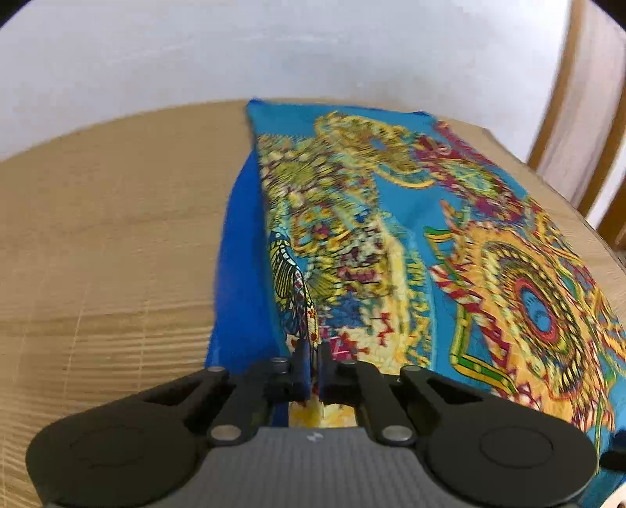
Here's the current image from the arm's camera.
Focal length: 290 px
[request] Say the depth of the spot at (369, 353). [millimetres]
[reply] 174 mm
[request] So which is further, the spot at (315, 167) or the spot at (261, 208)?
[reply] The spot at (315, 167)
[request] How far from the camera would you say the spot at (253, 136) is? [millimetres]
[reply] 410 mm
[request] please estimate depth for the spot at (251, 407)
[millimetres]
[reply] 71 mm
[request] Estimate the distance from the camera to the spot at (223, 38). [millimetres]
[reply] 460 mm
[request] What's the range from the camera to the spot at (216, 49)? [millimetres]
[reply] 476 mm
